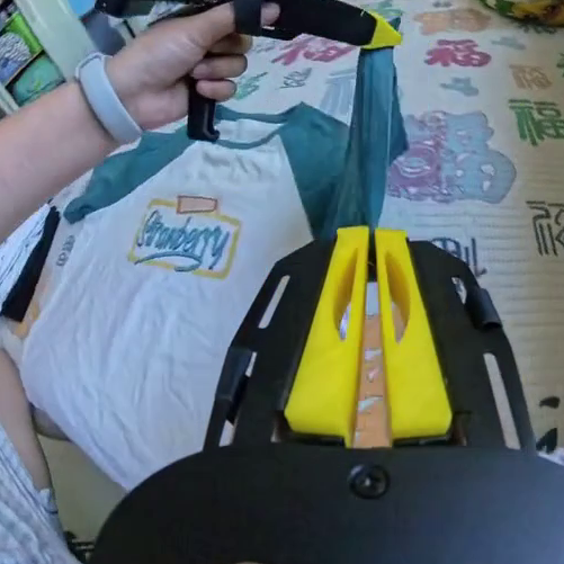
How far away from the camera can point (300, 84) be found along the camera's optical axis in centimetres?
45.3

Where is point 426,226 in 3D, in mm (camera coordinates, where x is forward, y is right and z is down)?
(267, 132, -50)

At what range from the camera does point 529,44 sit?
0.32 meters

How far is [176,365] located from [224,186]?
0.22m

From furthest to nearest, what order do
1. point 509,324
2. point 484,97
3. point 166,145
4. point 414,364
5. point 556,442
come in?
point 166,145
point 484,97
point 509,324
point 556,442
point 414,364

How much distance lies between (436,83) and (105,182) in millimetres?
591

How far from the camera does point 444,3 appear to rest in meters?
0.47

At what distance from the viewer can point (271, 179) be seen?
368mm

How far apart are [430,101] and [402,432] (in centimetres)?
42.0

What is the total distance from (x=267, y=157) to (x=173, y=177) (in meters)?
0.16

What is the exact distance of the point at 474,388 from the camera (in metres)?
0.06

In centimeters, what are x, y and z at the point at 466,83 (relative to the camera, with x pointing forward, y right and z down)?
(32.9, 24.5, -27.9)

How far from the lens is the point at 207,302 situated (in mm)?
334

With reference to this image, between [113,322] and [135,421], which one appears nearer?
[135,421]

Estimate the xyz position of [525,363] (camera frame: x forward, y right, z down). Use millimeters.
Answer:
(189, 179, 70)

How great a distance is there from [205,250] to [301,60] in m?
0.41

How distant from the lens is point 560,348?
179 mm

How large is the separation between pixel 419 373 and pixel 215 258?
30.9cm

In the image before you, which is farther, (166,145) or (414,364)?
(166,145)

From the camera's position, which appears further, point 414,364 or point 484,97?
point 484,97

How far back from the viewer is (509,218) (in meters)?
0.24

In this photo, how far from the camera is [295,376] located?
7.3 cm

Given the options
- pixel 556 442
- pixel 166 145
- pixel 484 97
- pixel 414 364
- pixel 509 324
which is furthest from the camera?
pixel 166 145
